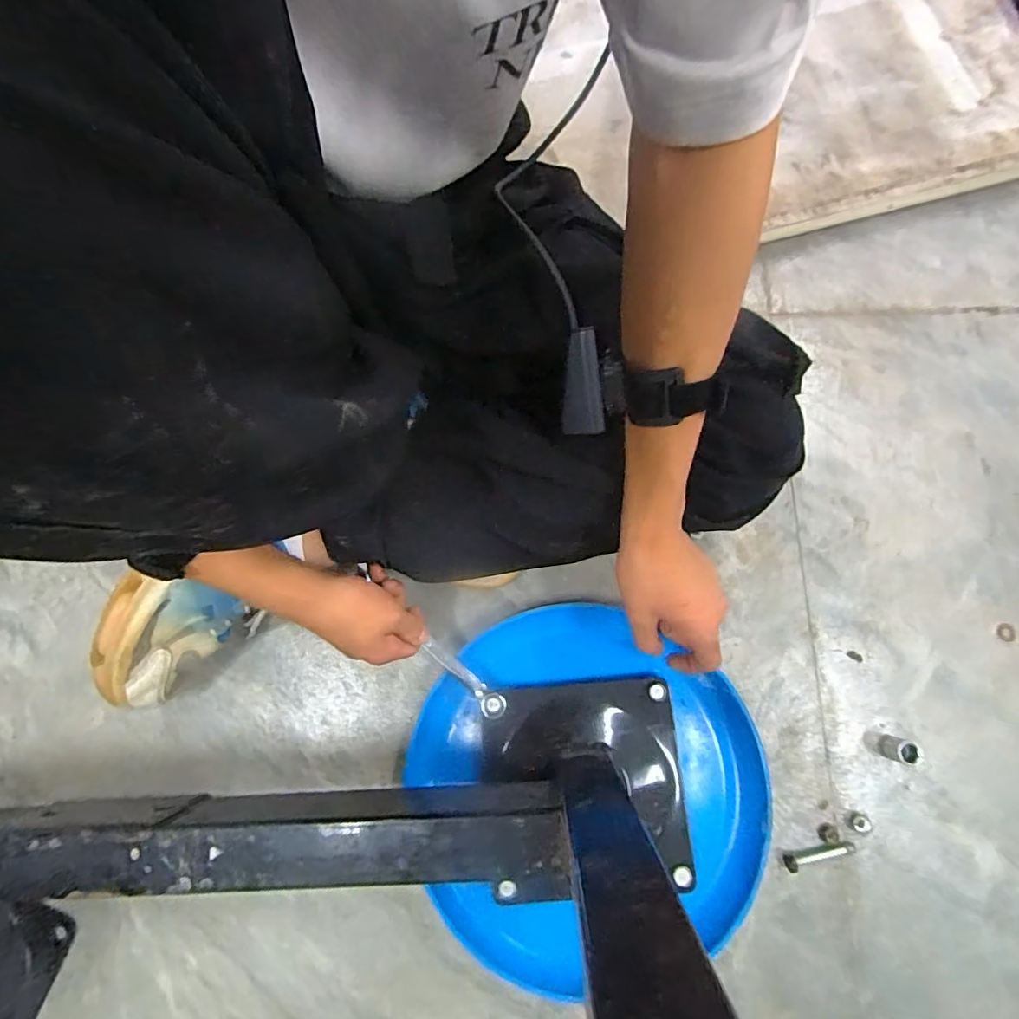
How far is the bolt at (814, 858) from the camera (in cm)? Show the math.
Edges: (783, 865), (855, 848)
Real span ≈ 6.2 cm
Span in the image = √((855 − 783)² + (865 − 848)²) = 74 px
Focal length ≈ 510 px
Distance from the camera = focal length × real span ÷ span in the image = 510 × 6.2 ÷ 74 = 42.7 cm
